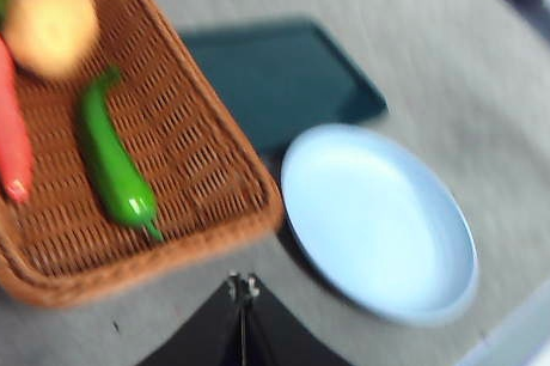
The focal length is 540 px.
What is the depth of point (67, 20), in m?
0.40
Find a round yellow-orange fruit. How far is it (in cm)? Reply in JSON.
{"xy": [52, 22], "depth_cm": 39.1}
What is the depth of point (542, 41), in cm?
94.8
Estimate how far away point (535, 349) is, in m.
0.50
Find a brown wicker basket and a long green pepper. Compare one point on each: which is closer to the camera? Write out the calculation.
Brown wicker basket: pixel (212, 151), depth ≈ 41.2 cm
Long green pepper: pixel (112, 159), depth ≈ 37.1 cm
Comparison: 37.1 < 41.2
Closer: long green pepper
